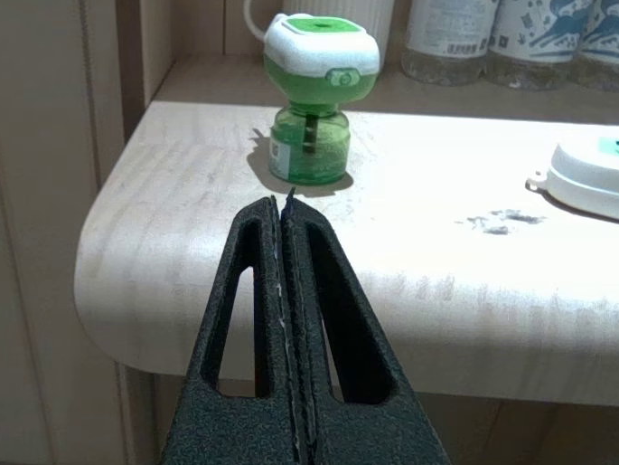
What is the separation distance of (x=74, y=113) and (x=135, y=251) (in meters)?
0.419

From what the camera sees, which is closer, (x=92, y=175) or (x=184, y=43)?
(x=184, y=43)

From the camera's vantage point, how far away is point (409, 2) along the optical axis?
20.98 inches

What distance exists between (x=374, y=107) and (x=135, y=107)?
0.178m

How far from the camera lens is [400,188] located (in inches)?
13.33

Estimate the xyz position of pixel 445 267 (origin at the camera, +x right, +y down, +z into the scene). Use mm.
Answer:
(61, 16, 280)

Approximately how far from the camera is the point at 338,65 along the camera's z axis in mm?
291

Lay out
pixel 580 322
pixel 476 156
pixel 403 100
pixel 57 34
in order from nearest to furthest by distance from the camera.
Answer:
1. pixel 580 322
2. pixel 476 156
3. pixel 403 100
4. pixel 57 34

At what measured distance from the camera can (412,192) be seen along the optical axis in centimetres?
33.5

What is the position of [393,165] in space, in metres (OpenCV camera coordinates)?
(0.049, -0.040, 0.365)

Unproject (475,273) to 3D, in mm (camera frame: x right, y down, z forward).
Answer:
(74, 19, 280)

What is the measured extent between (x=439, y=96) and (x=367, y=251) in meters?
0.250

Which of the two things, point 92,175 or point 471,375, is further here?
point 92,175

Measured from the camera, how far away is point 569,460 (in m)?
0.714

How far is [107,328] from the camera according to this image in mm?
264

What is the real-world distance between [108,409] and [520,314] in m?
0.750

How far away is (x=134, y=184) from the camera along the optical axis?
1.009ft

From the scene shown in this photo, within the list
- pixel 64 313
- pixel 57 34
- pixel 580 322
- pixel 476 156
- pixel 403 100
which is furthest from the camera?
pixel 64 313

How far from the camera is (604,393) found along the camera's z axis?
295 mm

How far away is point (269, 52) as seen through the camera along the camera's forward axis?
0.300 metres

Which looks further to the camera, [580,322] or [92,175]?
[92,175]

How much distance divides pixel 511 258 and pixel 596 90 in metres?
0.308
